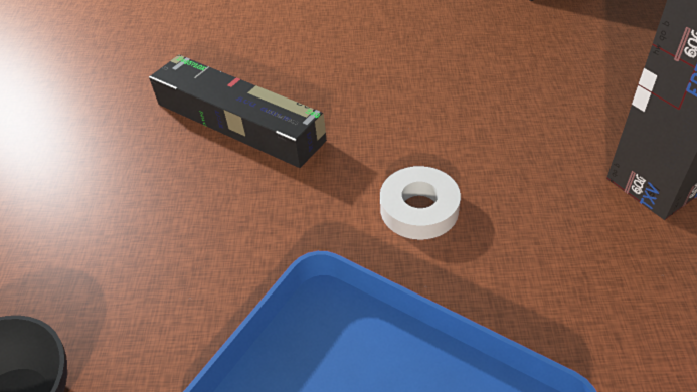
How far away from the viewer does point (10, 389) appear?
18.81 inches

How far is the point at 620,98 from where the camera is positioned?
659 millimetres

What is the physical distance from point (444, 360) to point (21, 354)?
315 millimetres

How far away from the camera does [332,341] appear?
0.488 meters

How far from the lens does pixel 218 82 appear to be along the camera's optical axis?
0.653m

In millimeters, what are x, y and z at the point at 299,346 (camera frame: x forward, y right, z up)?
(487, -37, -113)

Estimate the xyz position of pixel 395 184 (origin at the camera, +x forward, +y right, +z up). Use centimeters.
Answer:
(57.0, 4.2, 1.0)

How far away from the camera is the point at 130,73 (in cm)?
73.6

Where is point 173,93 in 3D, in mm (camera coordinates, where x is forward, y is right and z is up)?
(661, -179, 105)

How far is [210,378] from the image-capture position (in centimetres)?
45.6

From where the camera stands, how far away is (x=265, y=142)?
0.621 metres

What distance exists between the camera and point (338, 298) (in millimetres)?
513

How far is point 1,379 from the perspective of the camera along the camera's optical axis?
19.03 inches

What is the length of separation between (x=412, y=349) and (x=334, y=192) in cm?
17.6
